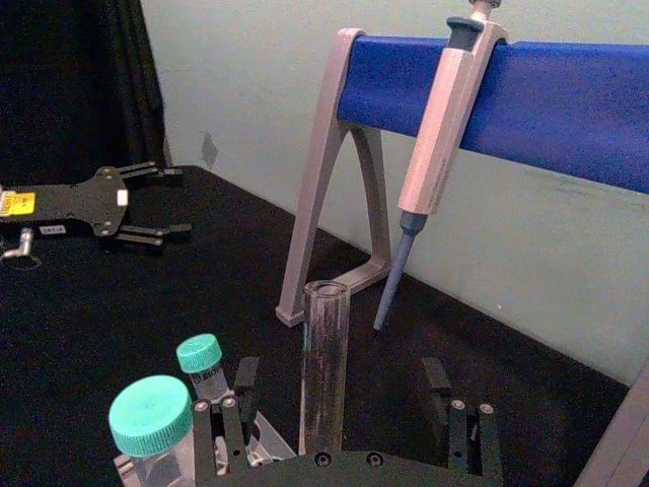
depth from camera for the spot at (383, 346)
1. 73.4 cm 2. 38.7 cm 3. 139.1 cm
2
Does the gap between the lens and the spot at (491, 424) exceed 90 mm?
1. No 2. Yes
2
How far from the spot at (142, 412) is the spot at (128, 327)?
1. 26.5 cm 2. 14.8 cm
1
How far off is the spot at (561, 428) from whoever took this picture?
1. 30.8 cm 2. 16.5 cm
1
